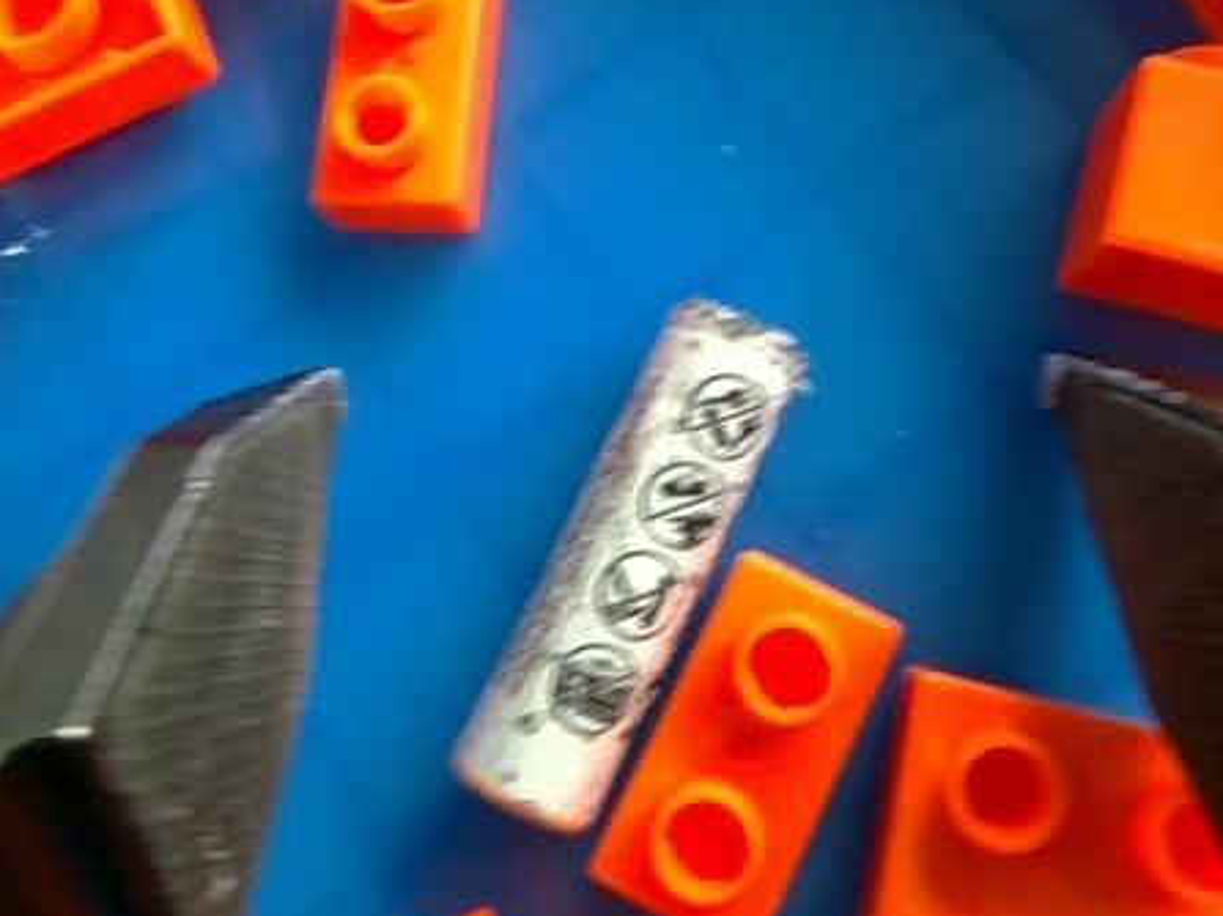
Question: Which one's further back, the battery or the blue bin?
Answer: blue bin

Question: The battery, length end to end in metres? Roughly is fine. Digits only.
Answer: 0.05

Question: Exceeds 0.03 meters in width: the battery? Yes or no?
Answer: No

